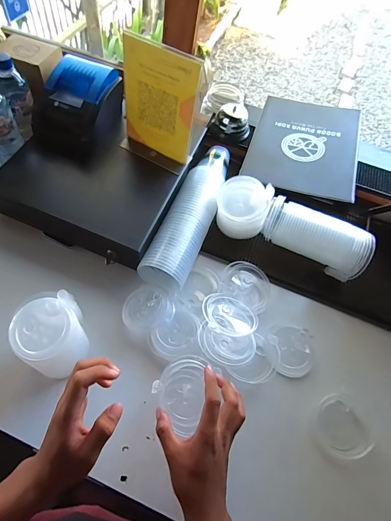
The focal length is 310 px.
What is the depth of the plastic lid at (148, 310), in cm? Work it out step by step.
Endpoints: (125, 326), (167, 295)
True size ≈ 9.4 cm
Apparent size = sqrt((167 - 125)^2 + (326 - 295)^2) = 52 px
Depth = focal length * true size / apparent size = 310 * 9.4 / 52 = 56.0 cm
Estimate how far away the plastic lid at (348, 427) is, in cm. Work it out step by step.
Endpoints: (344, 397), (344, 459)
True size ≈ 10.0 cm
Apparent size = 459 - 397 = 62 px
Depth = focal length * true size / apparent size = 310 * 10.0 / 62 = 50.0 cm
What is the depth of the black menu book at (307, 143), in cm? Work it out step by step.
Endpoints: (246, 151), (357, 168)
True size ≈ 25.8 cm
Apparent size = sqrt((357 - 246)^2 + (168 - 151)^2) = 112 px
Depth = focal length * true size / apparent size = 310 * 25.8 / 112 = 71.4 cm
